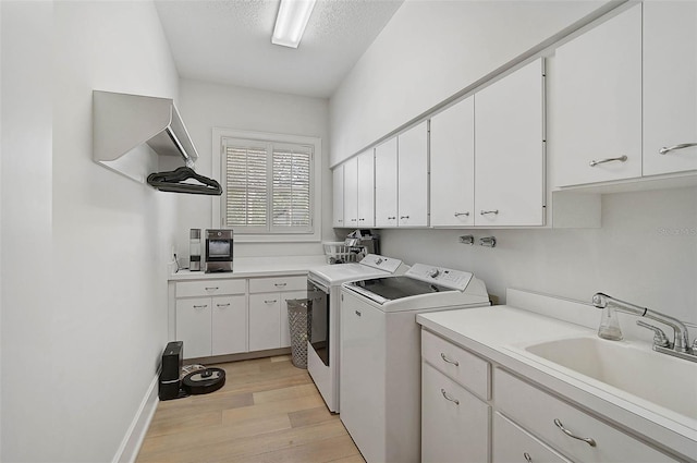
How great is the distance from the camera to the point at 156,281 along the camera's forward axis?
8.16 ft

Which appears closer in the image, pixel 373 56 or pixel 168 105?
pixel 168 105

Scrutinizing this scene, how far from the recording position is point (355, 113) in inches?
125

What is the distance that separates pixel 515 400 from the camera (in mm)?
1098

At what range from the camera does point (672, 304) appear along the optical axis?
46.1 inches

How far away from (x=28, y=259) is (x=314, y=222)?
3.46 m

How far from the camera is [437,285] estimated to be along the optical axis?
6.48ft

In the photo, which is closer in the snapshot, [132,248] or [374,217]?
[132,248]

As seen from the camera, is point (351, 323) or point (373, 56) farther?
point (373, 56)

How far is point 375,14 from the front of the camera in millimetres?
2473

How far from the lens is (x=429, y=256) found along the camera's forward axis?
2555 millimetres

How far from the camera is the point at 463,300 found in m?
1.77

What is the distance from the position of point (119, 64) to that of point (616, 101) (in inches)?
85.1

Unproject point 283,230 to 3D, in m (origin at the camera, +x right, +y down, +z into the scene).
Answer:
(-0.80, -0.01, 3.95)

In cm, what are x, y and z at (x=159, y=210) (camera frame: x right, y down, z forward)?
(-150, -16, 253)

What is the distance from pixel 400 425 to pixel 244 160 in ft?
10.6

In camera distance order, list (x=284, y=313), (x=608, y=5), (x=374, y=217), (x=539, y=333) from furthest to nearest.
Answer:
(x=284, y=313) > (x=374, y=217) > (x=539, y=333) > (x=608, y=5)

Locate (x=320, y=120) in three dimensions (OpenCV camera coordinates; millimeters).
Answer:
(-360, -1438, 4117)

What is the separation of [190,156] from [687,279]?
2.98 metres

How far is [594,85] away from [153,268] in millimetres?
2747

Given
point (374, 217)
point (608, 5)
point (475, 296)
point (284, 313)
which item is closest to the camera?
point (608, 5)

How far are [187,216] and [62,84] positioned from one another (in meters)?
2.63

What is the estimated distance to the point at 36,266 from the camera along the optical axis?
26.0 inches
